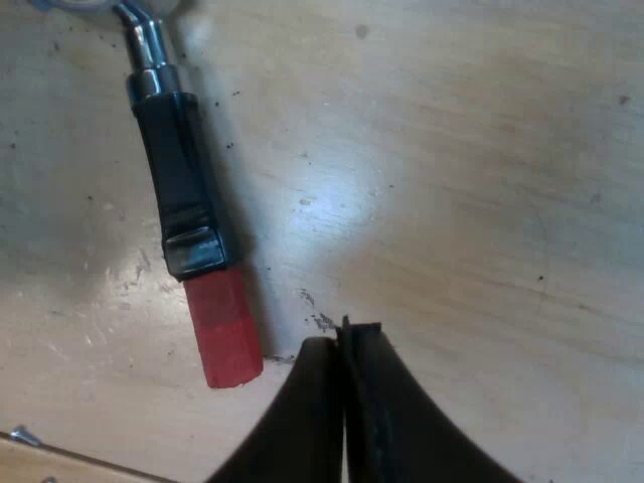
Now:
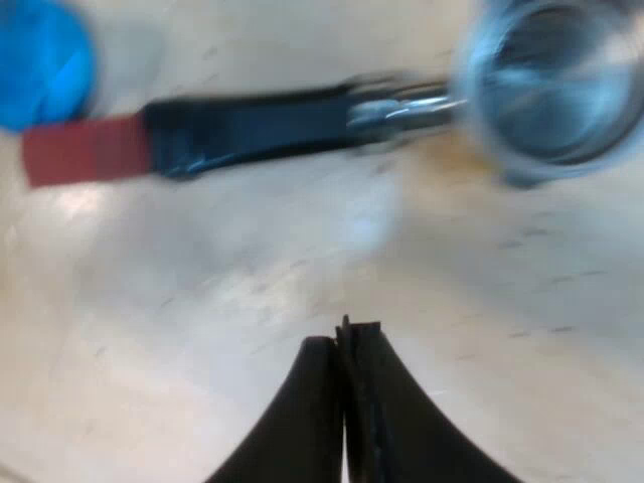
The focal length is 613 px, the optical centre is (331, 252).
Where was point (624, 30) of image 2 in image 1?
out of view
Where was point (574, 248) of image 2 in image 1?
[216, 74]
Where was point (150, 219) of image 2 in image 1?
out of view
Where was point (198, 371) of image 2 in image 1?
out of view
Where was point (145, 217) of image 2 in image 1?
out of view
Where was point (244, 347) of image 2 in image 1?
out of view
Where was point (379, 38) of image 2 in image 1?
out of view
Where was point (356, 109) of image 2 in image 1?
out of view
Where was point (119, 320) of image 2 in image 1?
out of view
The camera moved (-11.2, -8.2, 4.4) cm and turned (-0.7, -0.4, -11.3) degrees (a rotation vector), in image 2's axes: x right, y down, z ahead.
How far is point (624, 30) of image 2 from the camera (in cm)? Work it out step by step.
Same point in image 1: out of view, so can't triangulate
Depth ≈ 19.0 cm
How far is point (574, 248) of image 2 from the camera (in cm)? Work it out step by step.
Same point in image 1: (216, 74)
Lens distortion: small
With the camera's turn undone = (216, 74) rotated by (0.7, 0.4, 11.3) degrees = (258, 47)
Parallax in x = 258 - 574 = -316 px
Pixels from centre = 258 - 331 = -73 px
Depth = (focal length * move right - pixels from centre * move ahead) / parallax = (613 * (-11.2) - (-73) * 4.4) / (-316) = (-6865.6 - (-321.2)) / (-316) = -6544.4 / (-316) = 20.7 cm
